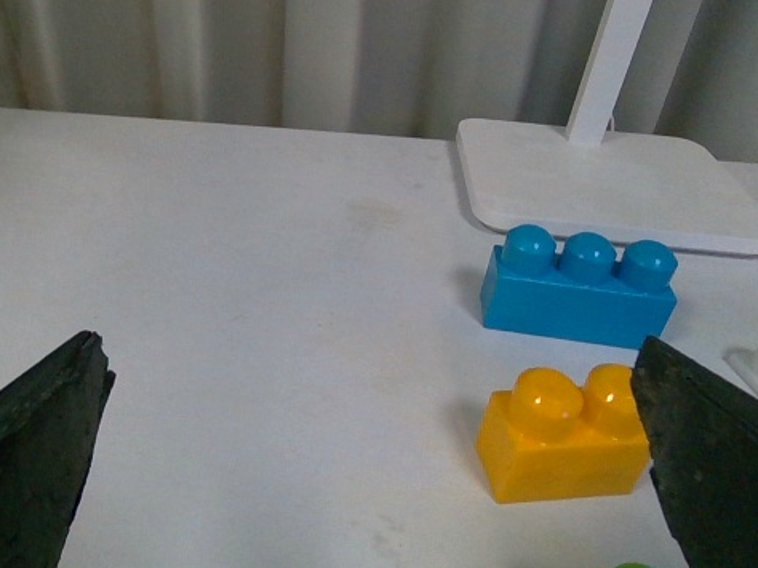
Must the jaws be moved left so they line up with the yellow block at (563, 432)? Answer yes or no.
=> no
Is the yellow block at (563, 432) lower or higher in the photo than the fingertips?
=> lower
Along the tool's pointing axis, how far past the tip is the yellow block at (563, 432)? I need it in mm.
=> 104 millimeters
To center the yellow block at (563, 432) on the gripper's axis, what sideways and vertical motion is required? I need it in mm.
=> right by 95 millimeters and down by 130 millimeters
